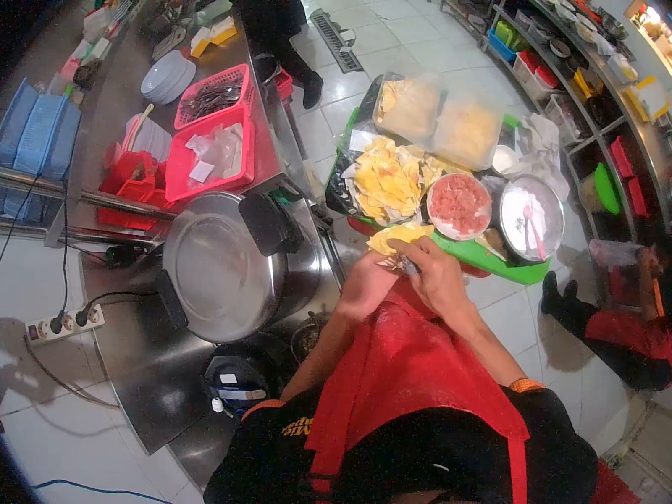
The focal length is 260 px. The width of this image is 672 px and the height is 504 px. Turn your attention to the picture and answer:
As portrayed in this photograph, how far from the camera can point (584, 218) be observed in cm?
119.4

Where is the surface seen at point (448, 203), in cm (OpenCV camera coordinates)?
(28.0, -12.5, 59.9)

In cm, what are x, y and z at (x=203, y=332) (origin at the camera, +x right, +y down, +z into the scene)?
(-33.6, 19.6, 56.6)

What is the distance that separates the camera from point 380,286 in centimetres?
42.2

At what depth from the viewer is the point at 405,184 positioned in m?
0.587

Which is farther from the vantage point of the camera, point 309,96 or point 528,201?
point 309,96

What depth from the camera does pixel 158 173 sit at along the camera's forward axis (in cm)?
66.3

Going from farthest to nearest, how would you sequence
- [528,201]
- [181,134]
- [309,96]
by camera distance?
[309,96], [181,134], [528,201]

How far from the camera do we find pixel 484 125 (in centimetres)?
54.0

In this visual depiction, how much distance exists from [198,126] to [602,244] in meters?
1.869

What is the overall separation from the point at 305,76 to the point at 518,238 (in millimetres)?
1861

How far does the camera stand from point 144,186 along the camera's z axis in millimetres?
598

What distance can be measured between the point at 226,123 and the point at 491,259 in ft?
2.848

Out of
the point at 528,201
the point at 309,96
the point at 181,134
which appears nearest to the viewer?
the point at 528,201

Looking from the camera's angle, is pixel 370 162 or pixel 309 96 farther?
pixel 309 96

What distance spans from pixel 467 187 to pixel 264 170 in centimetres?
56.5

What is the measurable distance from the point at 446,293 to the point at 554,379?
1.945m

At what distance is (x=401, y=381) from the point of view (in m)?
0.239

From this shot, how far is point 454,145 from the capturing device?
57.9 centimetres

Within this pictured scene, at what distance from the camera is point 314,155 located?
1488 millimetres

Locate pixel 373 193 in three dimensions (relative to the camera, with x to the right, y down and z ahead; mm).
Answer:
(89, -143, 614)

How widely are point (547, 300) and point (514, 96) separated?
1.654m
